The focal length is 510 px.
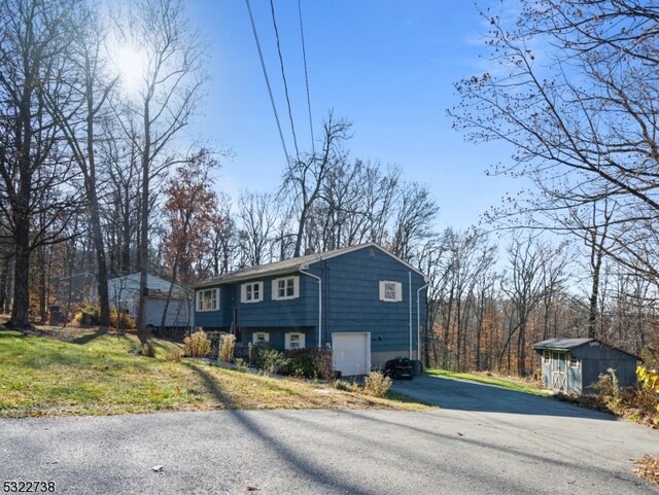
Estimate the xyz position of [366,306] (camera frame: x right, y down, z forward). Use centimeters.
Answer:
(168, 270, 2358)

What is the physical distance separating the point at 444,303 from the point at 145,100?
30.6 meters

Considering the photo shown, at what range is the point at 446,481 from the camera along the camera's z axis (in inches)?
214

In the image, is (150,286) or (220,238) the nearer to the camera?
(150,286)

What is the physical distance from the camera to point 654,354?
989 cm

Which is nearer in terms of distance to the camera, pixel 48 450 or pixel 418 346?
pixel 48 450

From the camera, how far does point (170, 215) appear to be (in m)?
39.0

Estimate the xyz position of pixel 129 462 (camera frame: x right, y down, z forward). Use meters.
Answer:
(-2.04, 2.19, 5.21)

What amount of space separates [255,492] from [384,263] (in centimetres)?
2027

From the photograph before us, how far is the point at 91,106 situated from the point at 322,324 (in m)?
14.4

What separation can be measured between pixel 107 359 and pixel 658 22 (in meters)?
12.7

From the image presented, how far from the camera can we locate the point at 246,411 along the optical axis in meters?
8.52

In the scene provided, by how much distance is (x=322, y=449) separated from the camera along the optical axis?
6.30m

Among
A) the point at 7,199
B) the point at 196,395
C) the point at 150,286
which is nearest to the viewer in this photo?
the point at 196,395

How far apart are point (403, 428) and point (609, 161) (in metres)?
5.14

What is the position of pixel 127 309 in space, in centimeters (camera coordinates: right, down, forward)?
(-1467, 448, 3712)

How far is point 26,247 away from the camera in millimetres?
17844

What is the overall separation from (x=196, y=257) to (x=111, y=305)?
709 cm

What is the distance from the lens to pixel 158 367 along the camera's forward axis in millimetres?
12453

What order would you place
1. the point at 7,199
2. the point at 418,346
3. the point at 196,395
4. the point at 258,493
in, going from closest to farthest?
the point at 258,493, the point at 196,395, the point at 7,199, the point at 418,346

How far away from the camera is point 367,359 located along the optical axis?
2333 centimetres

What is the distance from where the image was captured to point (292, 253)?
41.5 m

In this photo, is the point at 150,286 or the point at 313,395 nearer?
the point at 313,395
